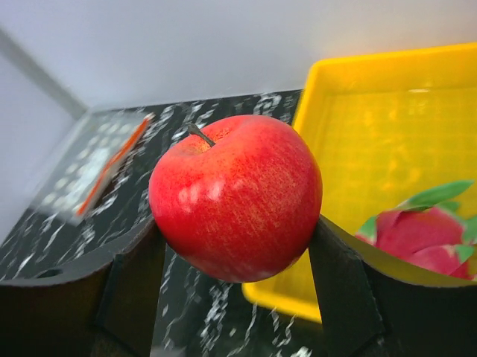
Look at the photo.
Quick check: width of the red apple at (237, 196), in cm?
Around 7.0 centimetres
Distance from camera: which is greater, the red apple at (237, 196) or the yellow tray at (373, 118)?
The yellow tray
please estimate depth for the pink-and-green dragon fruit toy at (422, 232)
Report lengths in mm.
Around 238 millimetres
